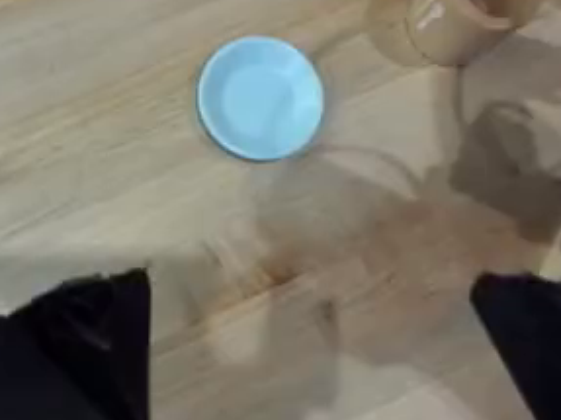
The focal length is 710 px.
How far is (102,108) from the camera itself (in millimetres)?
434

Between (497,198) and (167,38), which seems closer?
(167,38)

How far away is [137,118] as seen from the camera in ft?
1.439

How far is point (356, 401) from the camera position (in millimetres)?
446

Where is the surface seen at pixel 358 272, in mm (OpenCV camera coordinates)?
(47, 39, 460)

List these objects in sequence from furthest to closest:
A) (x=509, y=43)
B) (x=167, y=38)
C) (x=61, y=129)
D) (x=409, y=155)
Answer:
1. (x=509, y=43)
2. (x=409, y=155)
3. (x=167, y=38)
4. (x=61, y=129)

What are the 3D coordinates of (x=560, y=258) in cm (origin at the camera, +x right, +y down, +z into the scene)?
(17.4, 3.2, 49.3)

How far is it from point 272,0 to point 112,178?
0.159 metres

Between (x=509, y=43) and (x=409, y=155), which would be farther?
(x=509, y=43)

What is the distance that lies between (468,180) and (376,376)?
14.1 centimetres

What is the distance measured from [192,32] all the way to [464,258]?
8.88 inches

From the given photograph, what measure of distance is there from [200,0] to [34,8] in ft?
0.349

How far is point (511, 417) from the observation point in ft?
1.544

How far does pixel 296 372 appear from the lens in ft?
1.440

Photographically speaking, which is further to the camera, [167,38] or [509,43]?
[509,43]

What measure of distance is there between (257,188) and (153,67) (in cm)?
10.1

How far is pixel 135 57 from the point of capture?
0.445 metres

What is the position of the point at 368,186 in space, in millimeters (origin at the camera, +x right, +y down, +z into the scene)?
(54, -15, 472)

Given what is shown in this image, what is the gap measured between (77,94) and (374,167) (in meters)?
0.194

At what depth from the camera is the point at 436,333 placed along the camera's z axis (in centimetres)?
46.7

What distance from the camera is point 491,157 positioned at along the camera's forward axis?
1.634 feet

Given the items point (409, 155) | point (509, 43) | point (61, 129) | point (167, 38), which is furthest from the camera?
point (509, 43)

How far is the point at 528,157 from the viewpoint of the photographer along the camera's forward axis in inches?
19.87
